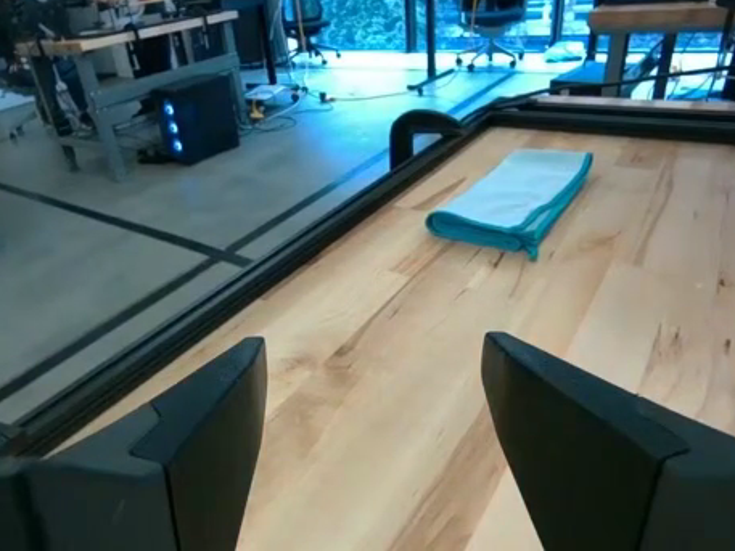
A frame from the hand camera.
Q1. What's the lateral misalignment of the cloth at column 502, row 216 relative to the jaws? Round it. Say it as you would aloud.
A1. fifteen centimetres right

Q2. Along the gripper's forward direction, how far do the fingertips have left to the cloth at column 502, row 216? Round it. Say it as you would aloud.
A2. thirty-six centimetres

